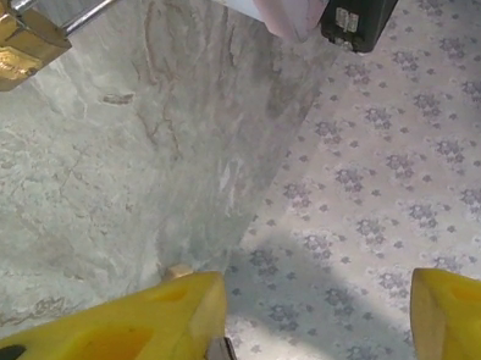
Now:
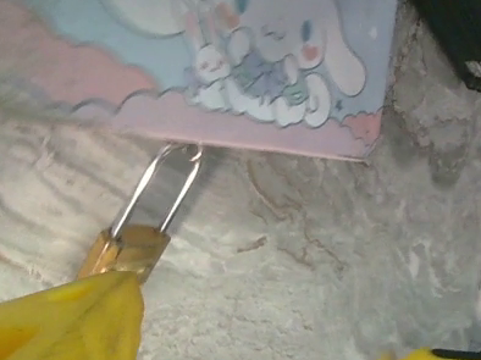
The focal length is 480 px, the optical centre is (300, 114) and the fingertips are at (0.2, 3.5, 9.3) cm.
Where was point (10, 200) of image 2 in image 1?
out of view
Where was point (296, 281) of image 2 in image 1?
[138, 155]
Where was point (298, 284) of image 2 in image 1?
[138, 160]
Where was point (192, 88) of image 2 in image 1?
out of view
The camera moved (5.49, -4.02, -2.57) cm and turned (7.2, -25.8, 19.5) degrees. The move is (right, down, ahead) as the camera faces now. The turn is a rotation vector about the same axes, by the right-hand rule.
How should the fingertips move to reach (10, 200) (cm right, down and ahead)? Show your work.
In image 1: out of view, so can't triangulate
Depth ≈ 17.1 cm
Right of the camera = (x - centre x) · depth / focal length = (10 - 300) · 17.1 / 480 = -10.3 cm
Down from the camera = (y - centre y) · depth / focal length = (200 - 114) · 17.1 / 480 = 3.1 cm
Offset = (right, down, depth) - fingertips = (-10.3, 3.1, 17.1) - (0.2, 3.5, 9.3) = (-10.5, -0.4, 7.8) cm
Would closing now pinch that exact spot? no
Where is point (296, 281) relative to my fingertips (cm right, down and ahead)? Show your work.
In image 1: (138, 155)
Lens distortion: small
Corrected for the turn = (138, 155) rotated by (-7.2, 25.8, -19.5) degrees = (388, 229)
Parallax in x = 388 - 296 = 92 px
Pixels from centre = 388 - 300 = 88 px
Depth = (focal length · move right - pixels from centre · move ahead) / parallax = (480 · 5.49 - 88 · (-2.57)) / 92 = (2635.2 - (-226.16)) / 92 = 2861.36 / 92 = 31.1 cm
Right of the camera = (x - centre x) · depth / focal length = (296 - 300) · 31.1 / 480 = -0.3 cm
Down from the camera = (y - centre y) · depth / focal length = (281 - 114) · 31.1 / 480 = 10.8 cm
Offset = (right, down, depth) - fingertips = (-0.3, 10.8, 31.1) - (0.2, 3.5, 9.3) = (-0.5, 7.3, 21.8) cm
Would closing now pinch that exact spot? no
